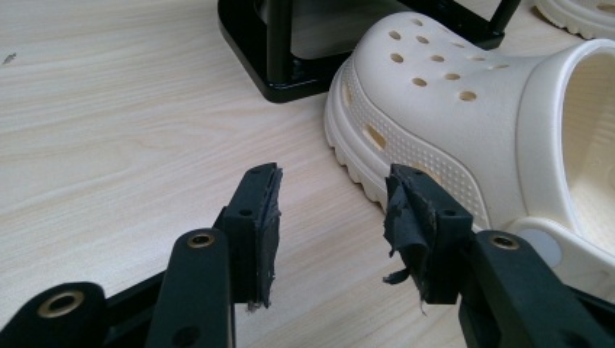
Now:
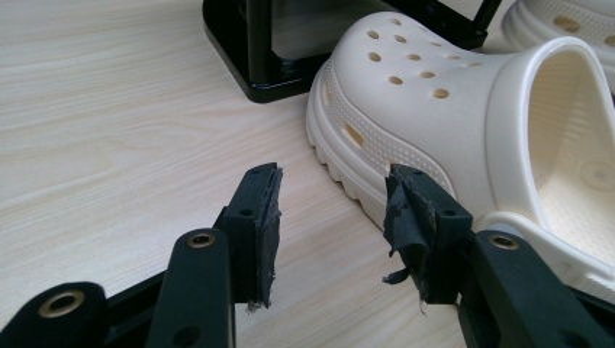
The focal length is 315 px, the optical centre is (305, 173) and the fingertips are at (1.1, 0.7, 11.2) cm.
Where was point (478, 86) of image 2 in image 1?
[508, 89]
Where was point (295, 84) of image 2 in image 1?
[313, 84]
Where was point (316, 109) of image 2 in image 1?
[336, 110]
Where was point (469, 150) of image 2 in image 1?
[498, 153]
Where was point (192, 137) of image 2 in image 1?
[210, 136]
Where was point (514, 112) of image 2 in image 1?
[547, 116]
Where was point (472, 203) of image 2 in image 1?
[500, 208]
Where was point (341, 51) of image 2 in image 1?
[362, 52]
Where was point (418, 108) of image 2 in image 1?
[444, 110]
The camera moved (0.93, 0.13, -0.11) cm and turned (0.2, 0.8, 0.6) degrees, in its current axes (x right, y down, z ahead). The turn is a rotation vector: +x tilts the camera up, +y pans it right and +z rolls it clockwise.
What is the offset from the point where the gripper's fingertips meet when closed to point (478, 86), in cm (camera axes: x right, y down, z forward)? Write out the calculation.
Same point in image 1: (508, 89)
Lens distortion: small
Corrected for the turn = (508, 89) rotated by (-0.2, -0.8, -0.6) degrees = (501, 89)
Parallax in x = 501 - 478 = 23 px
Pixels from centre = 501 - 305 = 196 px
Depth = (focal length * move right - pixels from centre * move ahead) / parallax = (315 * 0.93 - 196 * (-0.11)) / 23 = (292.95 - (-21.56)) / 23 = 314.51 / 23 = 13.7 cm
Right of the camera = (x - centre x) * depth / focal length = (478 - 305) * 13.7 / 315 = 7.5 cm
Down from the camera = (y - centre y) * depth / focal length = (86 - 173) * 13.7 / 315 = -3.8 cm
From the fingertips = (right, down, depth) - fingertips = (7.5, -3.8, 13.7) - (1.1, 0.7, 11.2) = (6.4, -4.5, 2.5) cm
Is that point where the fingertips would close? no
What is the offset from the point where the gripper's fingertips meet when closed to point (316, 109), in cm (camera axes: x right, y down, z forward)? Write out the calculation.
Same point in image 1: (336, 110)
Lens distortion: small
Corrected for the turn = (336, 110) rotated by (-0.2, -0.8, -0.6) degrees = (331, 111)
Parallax in x = 331 - 316 = 15 px
Pixels from centre = 331 - 305 = 26 px
Depth = (focal length * move right - pixels from centre * move ahead) / parallax = (315 * 0.93 - 26 * (-0.11)) / 15 = (292.95 - (-2.86)) / 15 = 295.81 / 15 = 19.7 cm
Right of the camera = (x - centre x) * depth / focal length = (316 - 305) * 19.7 / 315 = 0.7 cm
Down from the camera = (y - centre y) * depth / focal length = (109 - 173) * 19.7 / 315 = -4.0 cm
From the fingertips = (right, down, depth) - fingertips = (0.7, -4.0, 19.7) - (1.1, 0.7, 11.2) = (-0.4, -4.7, 8.5) cm
Is that point where the fingertips would close? no
